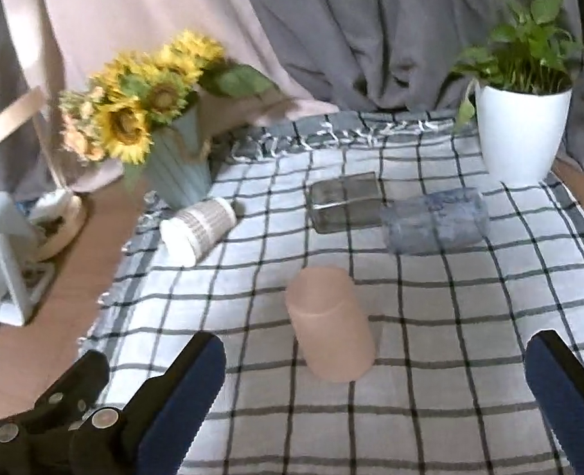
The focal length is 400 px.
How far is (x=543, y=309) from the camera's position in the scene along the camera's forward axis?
1.157 feet

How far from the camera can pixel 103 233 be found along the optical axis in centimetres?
69.2

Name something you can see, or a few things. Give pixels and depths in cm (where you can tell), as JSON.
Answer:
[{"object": "blue-grey glass", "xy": [433, 224]}, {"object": "white patterned cup", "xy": [199, 227], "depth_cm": 53.2}, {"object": "checked cloth", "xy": [433, 394], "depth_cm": 32.9}, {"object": "pink cup", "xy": [331, 327], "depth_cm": 31.6}, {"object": "sunflower vase", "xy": [160, 136], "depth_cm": 56.0}, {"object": "white plant pot", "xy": [523, 130], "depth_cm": 43.7}]

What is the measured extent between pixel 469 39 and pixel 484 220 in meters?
0.362

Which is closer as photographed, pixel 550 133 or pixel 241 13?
pixel 550 133

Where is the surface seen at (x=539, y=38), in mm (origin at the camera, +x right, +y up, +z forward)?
(278, 235, 352)

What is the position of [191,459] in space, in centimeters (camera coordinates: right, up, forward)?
(-11.0, -21.6, 34.2)

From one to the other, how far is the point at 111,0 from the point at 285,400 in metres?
0.683

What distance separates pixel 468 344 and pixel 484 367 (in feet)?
0.105

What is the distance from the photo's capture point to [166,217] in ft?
2.174

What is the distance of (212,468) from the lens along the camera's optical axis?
1.085ft

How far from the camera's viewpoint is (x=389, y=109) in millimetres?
679

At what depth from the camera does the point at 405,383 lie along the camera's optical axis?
1.134 feet

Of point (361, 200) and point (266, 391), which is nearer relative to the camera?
point (266, 391)

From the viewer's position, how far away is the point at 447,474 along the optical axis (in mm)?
270

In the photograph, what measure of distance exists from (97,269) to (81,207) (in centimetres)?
20.5

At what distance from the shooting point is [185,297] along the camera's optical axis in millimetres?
508
